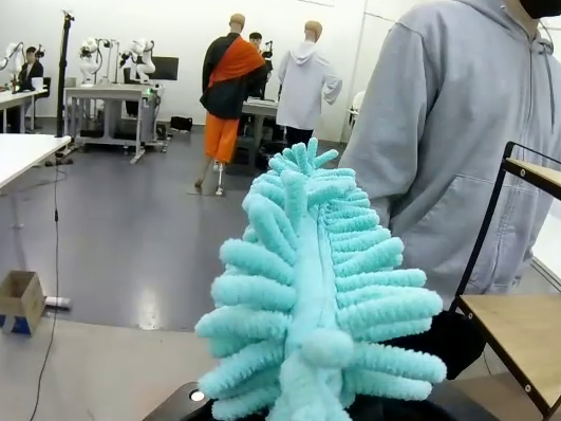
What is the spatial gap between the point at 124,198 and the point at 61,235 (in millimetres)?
819

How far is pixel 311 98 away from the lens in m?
2.993

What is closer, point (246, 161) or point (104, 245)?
point (104, 245)

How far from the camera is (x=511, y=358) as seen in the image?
326 millimetres

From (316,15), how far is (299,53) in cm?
311.6

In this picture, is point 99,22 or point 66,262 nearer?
point 66,262

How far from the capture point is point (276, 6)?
5.252 metres

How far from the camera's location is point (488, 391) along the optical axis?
19.02 inches

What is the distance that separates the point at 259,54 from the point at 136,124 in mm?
2171

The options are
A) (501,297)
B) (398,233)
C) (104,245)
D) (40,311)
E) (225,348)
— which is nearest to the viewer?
(225,348)

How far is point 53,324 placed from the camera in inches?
62.76

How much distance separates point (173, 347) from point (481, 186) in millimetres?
1487

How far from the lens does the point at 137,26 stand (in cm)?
513.1

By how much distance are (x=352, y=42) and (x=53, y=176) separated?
4.694 m

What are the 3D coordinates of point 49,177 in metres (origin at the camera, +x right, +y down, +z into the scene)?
(-2.293, -0.348, 3.324)

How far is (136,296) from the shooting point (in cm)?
194.7

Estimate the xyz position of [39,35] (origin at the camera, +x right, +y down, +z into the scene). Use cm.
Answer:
(-389.2, -287.0, 489.7)

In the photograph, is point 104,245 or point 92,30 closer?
point 104,245

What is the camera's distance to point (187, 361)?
1572mm

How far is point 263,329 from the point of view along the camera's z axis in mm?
79

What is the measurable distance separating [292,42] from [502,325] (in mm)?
5793

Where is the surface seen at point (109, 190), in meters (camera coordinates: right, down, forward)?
(-1.544, -0.185, 3.231)

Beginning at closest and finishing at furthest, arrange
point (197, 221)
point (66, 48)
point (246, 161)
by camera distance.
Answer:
point (66, 48)
point (197, 221)
point (246, 161)
